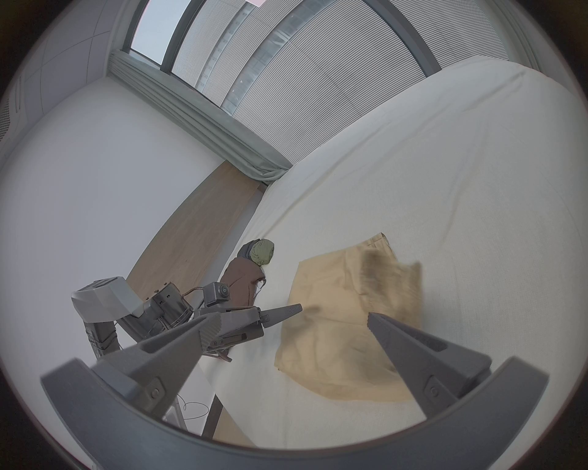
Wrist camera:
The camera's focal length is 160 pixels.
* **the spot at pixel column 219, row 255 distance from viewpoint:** 101.9 centimeters.
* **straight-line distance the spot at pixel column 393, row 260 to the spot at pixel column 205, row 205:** 118.8 centimeters.
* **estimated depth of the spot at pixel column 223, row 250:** 104.8 centimeters.
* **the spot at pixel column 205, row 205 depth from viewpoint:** 106.3 centimeters.
